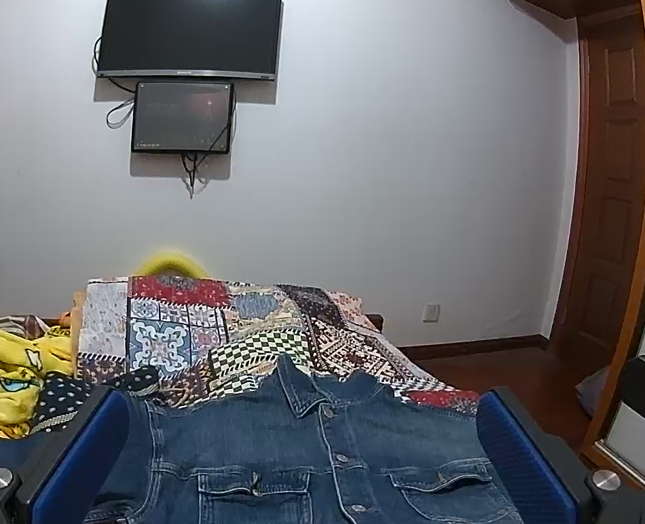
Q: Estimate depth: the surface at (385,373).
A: 0.84 m
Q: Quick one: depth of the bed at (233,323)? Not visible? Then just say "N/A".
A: 0.91 m
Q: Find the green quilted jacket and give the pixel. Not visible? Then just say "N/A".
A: N/A
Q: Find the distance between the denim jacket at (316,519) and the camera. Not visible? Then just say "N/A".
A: 0.36 m
